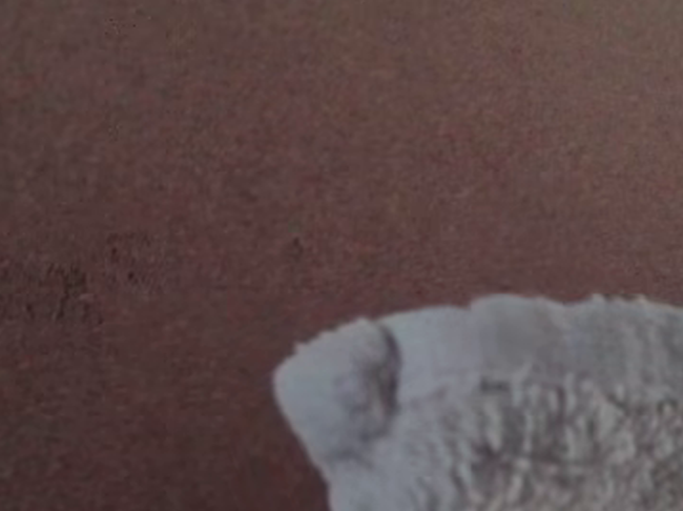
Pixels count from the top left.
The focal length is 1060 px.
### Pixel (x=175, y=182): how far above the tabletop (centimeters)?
0.0

